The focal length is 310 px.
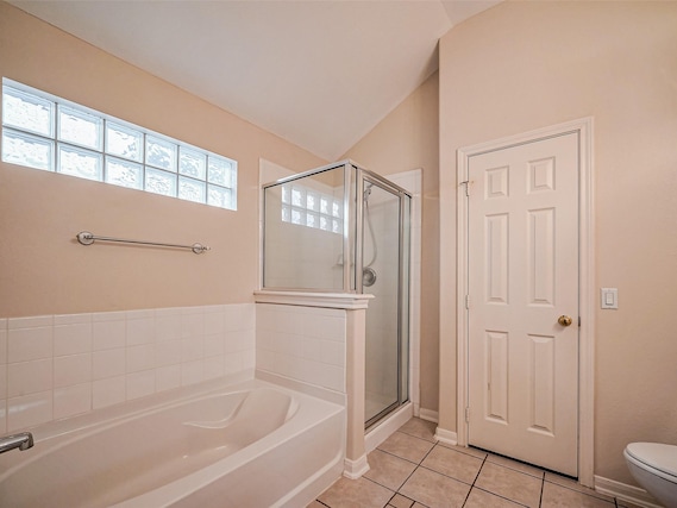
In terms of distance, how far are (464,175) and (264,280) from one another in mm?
1624

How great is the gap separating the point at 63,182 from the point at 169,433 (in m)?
1.40

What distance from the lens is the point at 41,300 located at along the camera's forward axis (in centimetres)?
138

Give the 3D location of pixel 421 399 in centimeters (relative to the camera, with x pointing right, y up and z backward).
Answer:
(68, -119, -255)

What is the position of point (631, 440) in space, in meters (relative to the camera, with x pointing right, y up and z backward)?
(1.51, -0.96, -1.61)

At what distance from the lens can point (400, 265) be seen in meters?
2.54

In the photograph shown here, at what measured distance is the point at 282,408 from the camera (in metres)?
1.89

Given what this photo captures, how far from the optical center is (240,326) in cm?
219

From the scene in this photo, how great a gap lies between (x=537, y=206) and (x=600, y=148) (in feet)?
1.36

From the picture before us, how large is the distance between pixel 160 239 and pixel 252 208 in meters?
0.70

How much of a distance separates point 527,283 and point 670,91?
3.85 ft

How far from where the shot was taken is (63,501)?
4.20ft

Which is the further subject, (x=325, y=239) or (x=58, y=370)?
(x=325, y=239)

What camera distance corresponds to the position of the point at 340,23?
1936 mm

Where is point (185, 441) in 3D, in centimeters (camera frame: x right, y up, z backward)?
(-87, -106, -173)

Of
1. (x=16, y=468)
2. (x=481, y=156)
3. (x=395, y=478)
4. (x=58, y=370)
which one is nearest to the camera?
(x=16, y=468)

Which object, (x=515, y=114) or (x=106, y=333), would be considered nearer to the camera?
(x=106, y=333)

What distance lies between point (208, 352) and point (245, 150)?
57.2 inches

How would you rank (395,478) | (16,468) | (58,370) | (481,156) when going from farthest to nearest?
(481,156) → (395,478) → (58,370) → (16,468)

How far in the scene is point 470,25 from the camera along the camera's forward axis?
2.17 meters

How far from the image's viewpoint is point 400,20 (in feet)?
6.77

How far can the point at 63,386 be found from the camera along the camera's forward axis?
1.43 metres

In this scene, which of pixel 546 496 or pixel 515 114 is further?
pixel 515 114
